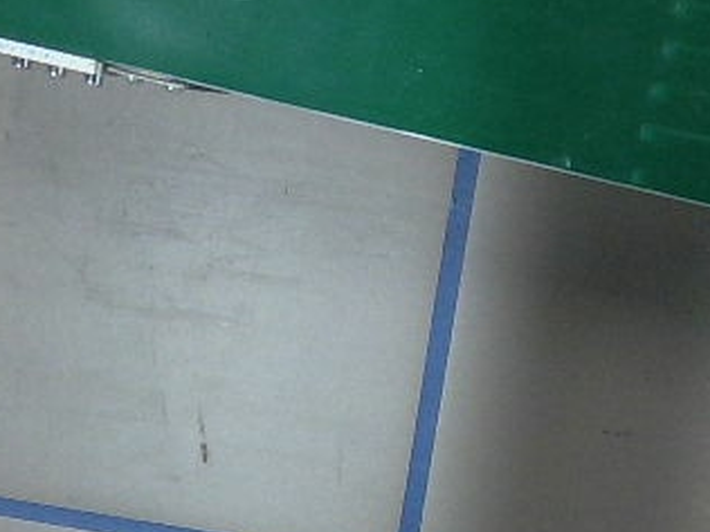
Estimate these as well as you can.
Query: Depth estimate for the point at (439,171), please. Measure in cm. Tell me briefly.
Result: Estimated at 46 centimetres.
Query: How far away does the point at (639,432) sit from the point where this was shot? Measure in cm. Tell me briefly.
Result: I'd say 47 centimetres.
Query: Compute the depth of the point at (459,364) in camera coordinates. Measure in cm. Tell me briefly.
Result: The point at (459,364) sits about 48 centimetres away.
